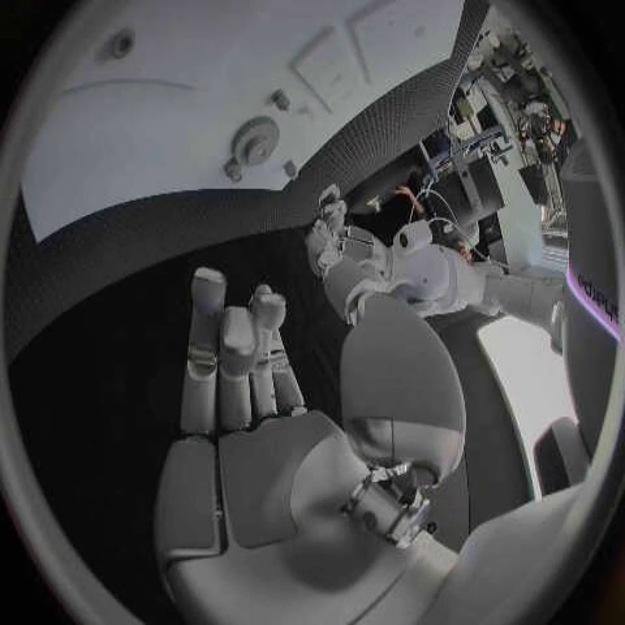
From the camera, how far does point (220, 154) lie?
16.0 cm

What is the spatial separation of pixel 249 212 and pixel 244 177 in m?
0.132

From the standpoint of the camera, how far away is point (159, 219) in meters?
0.178

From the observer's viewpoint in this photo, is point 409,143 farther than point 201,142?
Yes

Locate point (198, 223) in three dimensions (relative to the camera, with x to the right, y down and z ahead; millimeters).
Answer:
(-191, -125, 259)

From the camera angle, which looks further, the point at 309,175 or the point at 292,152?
the point at 309,175

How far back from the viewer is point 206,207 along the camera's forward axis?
240 mm

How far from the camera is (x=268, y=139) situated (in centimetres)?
16.4

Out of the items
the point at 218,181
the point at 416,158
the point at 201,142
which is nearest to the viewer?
the point at 201,142

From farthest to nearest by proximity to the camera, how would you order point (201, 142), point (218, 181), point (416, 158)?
point (416, 158), point (218, 181), point (201, 142)

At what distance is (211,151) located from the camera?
148mm

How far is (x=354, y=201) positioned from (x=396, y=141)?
998 mm

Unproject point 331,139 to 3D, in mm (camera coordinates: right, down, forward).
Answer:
(44, -254, 264)

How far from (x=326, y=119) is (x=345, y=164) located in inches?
9.00

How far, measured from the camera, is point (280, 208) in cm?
44.4

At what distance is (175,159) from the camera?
122 mm

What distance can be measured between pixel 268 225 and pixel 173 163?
0.394m

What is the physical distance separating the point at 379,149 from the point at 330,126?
270 millimetres

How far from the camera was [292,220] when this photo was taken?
0.602 m

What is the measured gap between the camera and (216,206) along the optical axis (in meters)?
0.257

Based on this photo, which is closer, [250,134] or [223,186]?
[250,134]

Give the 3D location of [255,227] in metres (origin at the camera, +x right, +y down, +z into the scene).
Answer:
(-0.143, -0.189, 0.453)

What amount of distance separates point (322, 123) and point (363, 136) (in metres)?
0.157
